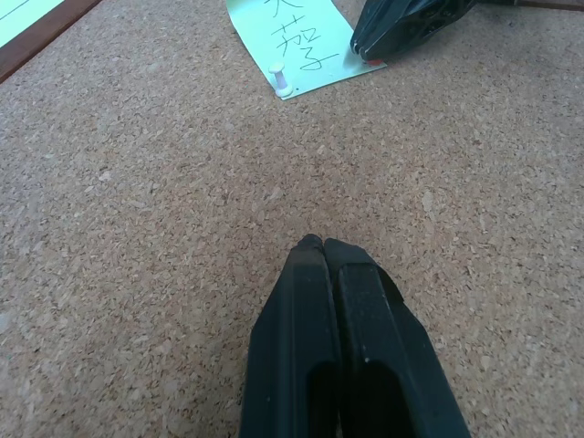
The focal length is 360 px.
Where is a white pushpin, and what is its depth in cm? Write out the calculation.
Pixel: (285, 88)
Endpoints: (274, 63), (286, 96)
Size in pixels = sqrt((286 - 274)^2 + (96 - 63)^2) = 35 px
Real size ≈ 1.4 cm
Depth = focal length * real size / size in pixels = 360 * 1.4 / 35 = 14.4 cm
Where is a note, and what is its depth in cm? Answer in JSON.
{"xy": [305, 34], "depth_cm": 17.5}
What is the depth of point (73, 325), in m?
0.097
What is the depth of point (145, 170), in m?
0.128
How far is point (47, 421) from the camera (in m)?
0.084
